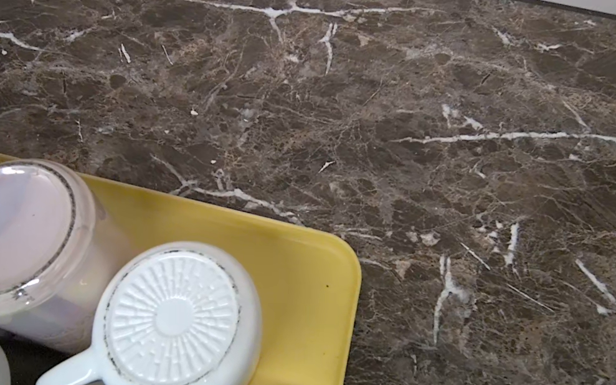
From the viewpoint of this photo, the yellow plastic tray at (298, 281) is 324 millimetres away.
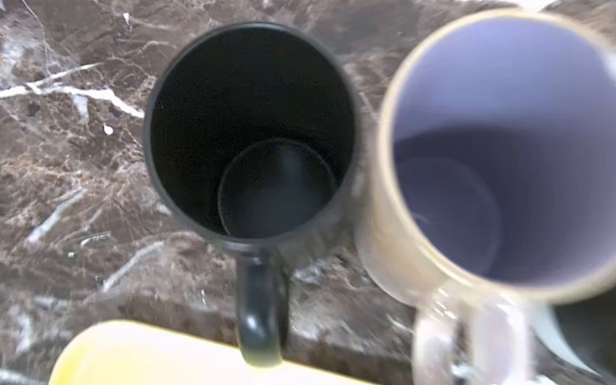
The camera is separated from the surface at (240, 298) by 156 millimetres.
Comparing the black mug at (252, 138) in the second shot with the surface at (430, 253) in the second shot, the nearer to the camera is the surface at (430, 253) in the second shot.
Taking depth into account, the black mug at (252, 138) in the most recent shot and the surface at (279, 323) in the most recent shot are 113 millimetres apart.
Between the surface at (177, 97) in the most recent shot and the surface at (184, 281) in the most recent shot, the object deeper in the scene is the surface at (184, 281) in the most recent shot.
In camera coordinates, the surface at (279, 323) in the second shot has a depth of 158 millimetres.
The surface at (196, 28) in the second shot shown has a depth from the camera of 278 millimetres.
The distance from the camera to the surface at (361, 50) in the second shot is 271 millimetres.
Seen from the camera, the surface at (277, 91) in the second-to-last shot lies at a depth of 426 millimetres.
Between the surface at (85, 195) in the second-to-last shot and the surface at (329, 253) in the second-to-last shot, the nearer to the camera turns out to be the surface at (85, 195) in the second-to-last shot.
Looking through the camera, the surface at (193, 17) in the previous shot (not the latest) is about 472 millimetres away.
